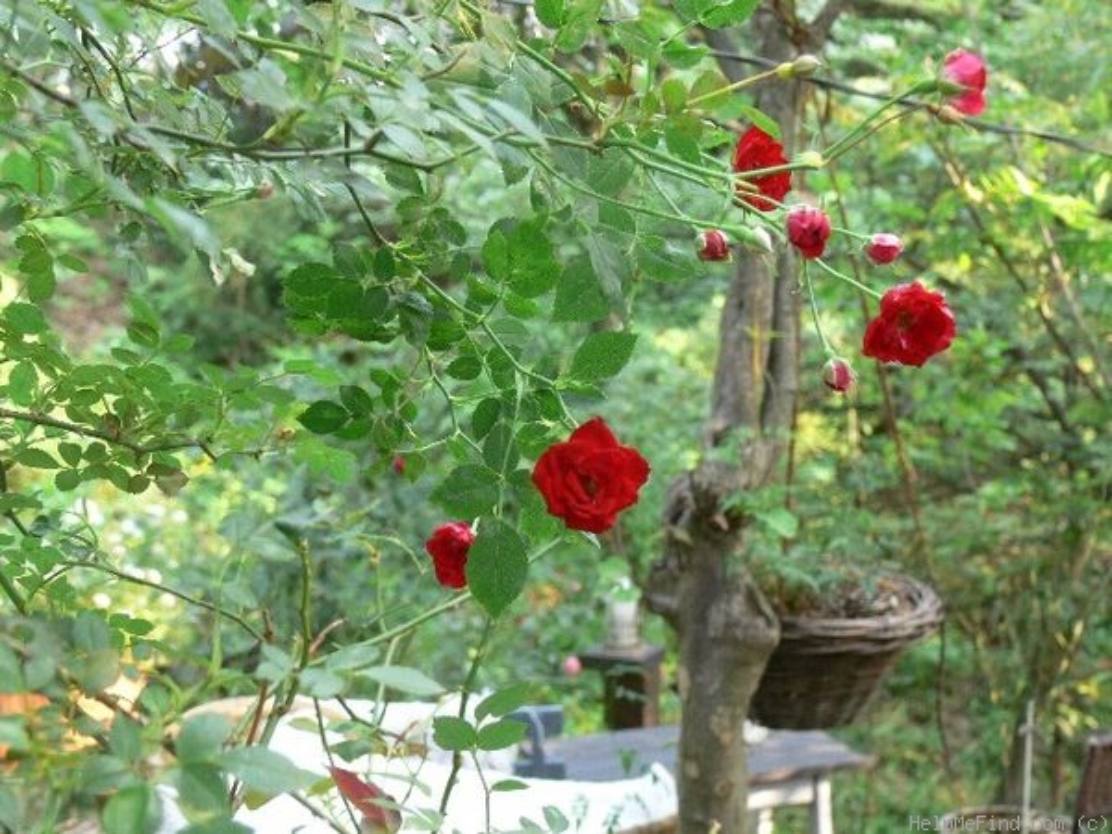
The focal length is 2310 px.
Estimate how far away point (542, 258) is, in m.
1.19
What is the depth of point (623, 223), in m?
1.18
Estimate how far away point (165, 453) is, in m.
1.39
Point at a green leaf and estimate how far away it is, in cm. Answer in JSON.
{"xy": [495, 566], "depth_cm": 115.3}
